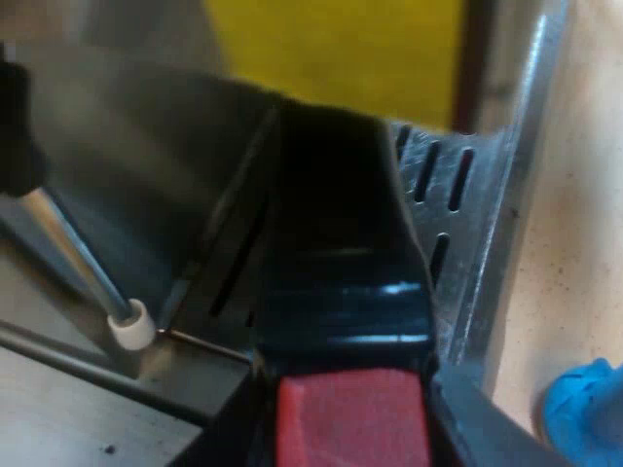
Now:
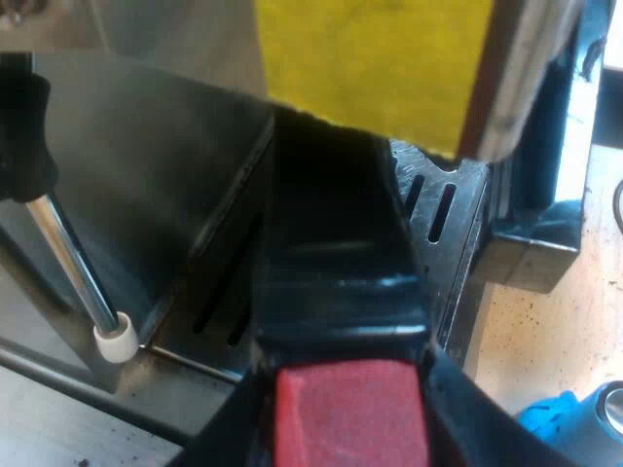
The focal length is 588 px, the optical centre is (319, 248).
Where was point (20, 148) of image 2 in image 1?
[7, 140]
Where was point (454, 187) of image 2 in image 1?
[472, 151]
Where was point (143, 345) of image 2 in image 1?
[162, 330]
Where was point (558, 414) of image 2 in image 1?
[591, 383]
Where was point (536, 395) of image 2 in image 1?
[568, 363]
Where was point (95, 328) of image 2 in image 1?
[109, 317]
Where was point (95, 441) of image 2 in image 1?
[120, 427]
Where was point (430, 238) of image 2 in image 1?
[451, 207]
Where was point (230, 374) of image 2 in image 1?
[249, 355]
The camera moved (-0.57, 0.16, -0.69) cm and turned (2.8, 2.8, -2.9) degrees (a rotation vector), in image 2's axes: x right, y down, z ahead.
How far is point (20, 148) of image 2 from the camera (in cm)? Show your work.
Same point in image 1: (7, 140)
Lens distortion: small
Corrected for the turn = (7, 140) rotated by (-2.8, -2.8, 2.9) degrees = (-23, 150)
Shift in x = -23 - 20 = -43 px
Pixels from centre = -23 - 319 = -342 px
Depth = (focal length * move right - pixels from centre * move ahead) / shift = (588 * (-0.57) - (-342) * (-0.69)) / (-43) = (-335.16 - 235.98) / (-43) = -571.14 / (-43) = 13.3 cm
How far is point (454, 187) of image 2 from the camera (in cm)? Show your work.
Same point in image 1: (472, 151)
Lens distortion: small
Corrected for the turn = (472, 151) rotated by (-2.8, -2.8, 2.9) degrees = (445, 188)
Shift in x = 445 - 454 = -9 px, too small to triangulate
Depth by eye: about 28.7 cm
